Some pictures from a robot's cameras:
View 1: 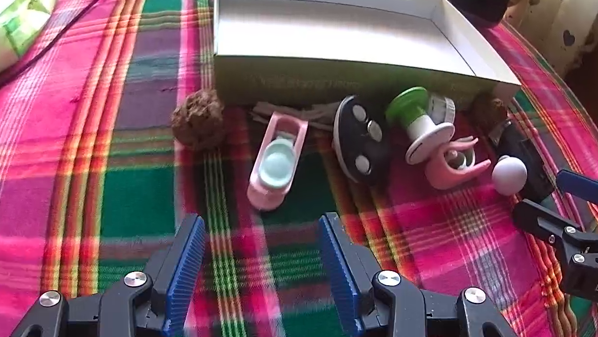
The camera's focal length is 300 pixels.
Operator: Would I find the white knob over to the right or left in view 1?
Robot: Right
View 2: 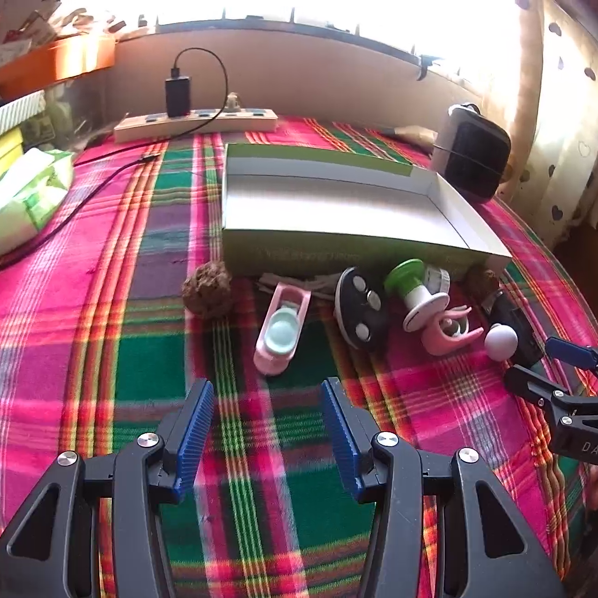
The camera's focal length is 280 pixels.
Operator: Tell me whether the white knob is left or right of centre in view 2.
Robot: Right
